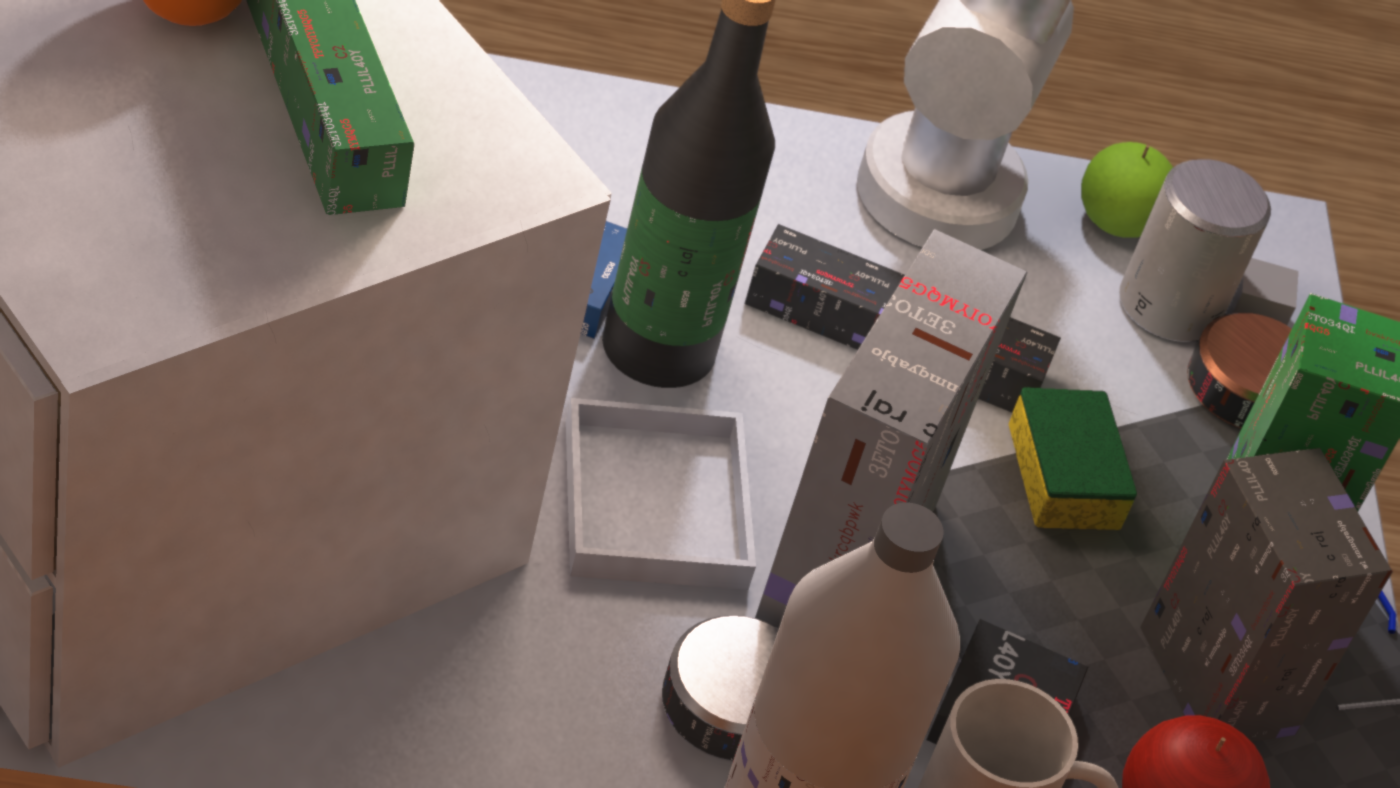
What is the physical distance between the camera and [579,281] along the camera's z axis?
4.702 feet

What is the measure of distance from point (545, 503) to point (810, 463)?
222 mm

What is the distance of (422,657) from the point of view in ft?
5.087

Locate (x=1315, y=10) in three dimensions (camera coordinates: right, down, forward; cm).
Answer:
(84.1, -52.4, 367.4)

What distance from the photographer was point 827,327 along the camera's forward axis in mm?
1785

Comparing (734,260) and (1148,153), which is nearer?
(734,260)

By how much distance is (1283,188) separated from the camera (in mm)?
3400

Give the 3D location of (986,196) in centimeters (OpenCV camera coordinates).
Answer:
(19.9, -13.7, 186.7)

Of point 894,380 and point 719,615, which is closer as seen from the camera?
point 894,380

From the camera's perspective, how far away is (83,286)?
1.286 metres

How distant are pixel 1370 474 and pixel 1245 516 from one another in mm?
99

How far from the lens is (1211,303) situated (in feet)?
5.990

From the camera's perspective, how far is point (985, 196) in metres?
1.867

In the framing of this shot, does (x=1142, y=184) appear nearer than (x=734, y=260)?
No

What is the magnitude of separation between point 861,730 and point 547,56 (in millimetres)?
2088

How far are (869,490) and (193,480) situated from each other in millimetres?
375

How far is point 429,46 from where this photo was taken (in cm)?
145.3
